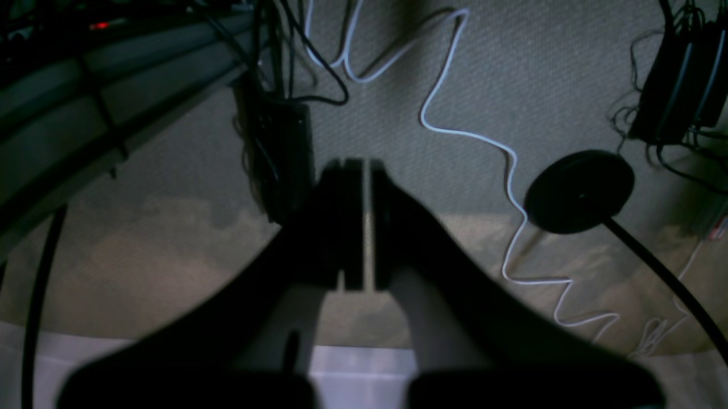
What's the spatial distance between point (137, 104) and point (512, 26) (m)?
about 0.539 meters
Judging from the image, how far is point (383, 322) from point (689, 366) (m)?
about 1.120 meters
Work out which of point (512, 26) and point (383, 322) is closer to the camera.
point (512, 26)
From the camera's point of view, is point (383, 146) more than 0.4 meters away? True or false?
true
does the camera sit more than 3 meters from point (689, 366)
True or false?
false
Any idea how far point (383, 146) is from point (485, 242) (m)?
about 0.362 meters
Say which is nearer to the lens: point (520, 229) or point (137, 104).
point (137, 104)
